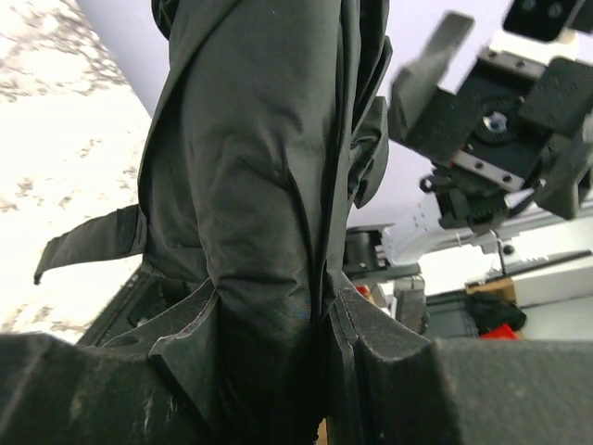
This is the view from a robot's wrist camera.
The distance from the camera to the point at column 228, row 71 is 3.6in.
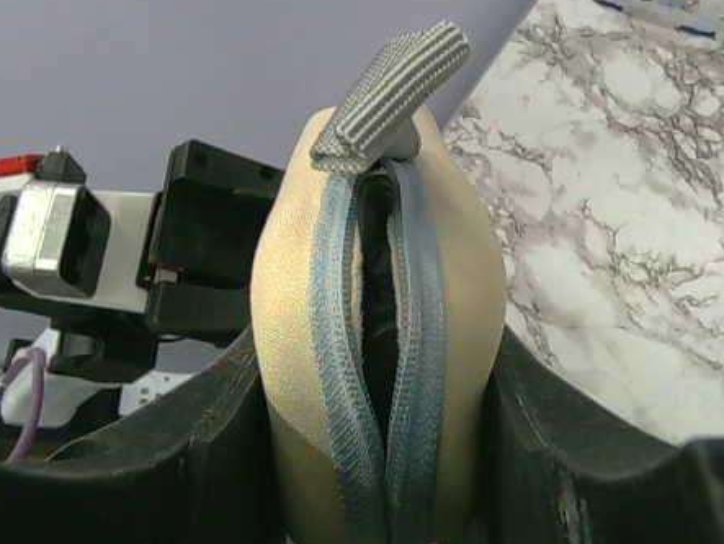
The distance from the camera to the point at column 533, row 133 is 28.5in.
